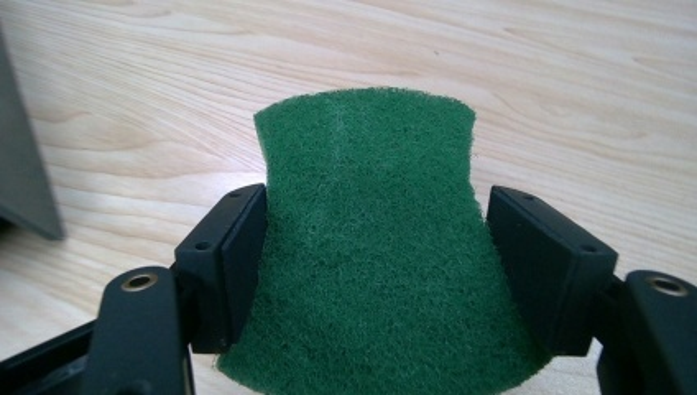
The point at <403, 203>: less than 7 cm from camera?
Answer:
Nope.
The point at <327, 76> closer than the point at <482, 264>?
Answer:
Nope.
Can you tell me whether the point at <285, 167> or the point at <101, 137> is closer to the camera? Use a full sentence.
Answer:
Looking at the point at <285, 167> and the point at <101, 137>, the camera sits closer to the point at <285, 167>.
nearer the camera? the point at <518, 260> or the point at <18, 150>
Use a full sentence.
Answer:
Depth-wise, of the point at <518, 260> and the point at <18, 150>, the nearer is the point at <518, 260>.
